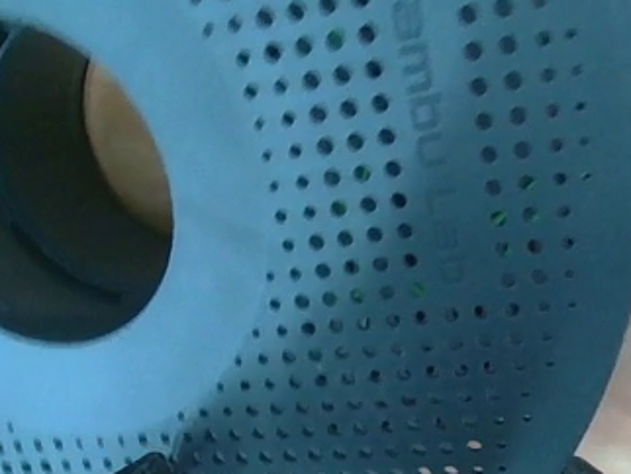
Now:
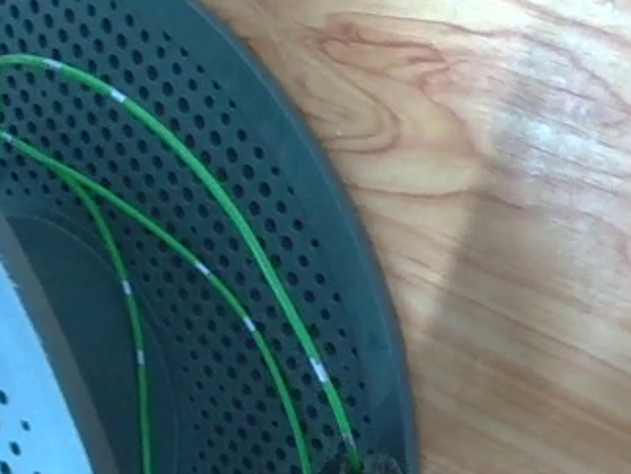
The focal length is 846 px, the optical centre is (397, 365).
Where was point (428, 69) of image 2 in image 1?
out of view
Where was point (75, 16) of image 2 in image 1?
out of view
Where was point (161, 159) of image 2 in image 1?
out of view
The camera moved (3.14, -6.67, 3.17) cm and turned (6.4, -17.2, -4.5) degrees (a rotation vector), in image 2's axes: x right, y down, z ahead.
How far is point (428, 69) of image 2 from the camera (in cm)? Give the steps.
In image 1: out of view, so can't triangulate
Estimated depth ~ 13.2 cm
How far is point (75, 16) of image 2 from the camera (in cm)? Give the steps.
In image 1: out of view, so can't triangulate
Estimated depth ~ 16.1 cm
